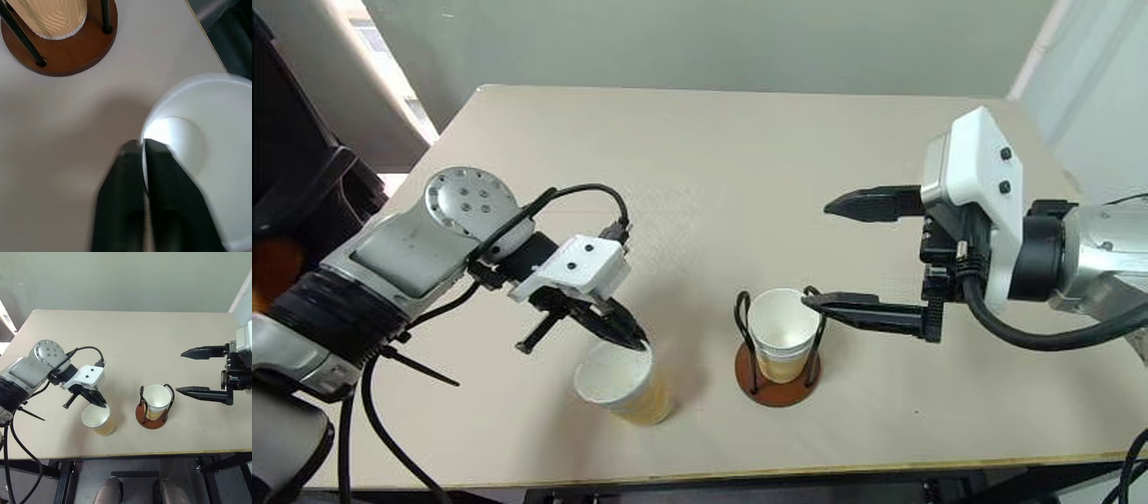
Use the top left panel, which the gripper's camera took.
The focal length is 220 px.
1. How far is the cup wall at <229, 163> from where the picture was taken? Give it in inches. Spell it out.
five inches
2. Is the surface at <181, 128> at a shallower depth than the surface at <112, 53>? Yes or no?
yes
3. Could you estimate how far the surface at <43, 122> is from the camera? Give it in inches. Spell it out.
seven inches
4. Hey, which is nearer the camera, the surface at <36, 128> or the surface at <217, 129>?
the surface at <217, 129>
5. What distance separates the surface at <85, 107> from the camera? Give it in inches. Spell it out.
seven inches
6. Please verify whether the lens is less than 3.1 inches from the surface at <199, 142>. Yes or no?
no
